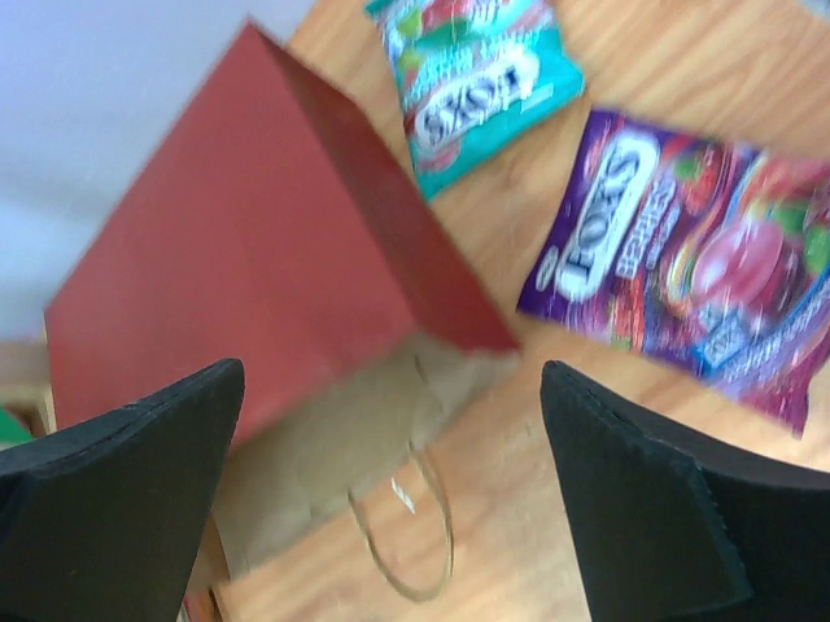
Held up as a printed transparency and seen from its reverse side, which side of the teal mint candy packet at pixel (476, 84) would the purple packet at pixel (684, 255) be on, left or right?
Left
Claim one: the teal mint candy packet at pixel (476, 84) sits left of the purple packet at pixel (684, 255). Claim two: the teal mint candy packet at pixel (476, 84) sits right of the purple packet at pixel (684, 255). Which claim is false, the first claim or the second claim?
The second claim
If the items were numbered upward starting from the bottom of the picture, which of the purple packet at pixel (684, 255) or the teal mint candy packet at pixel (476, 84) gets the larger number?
The teal mint candy packet
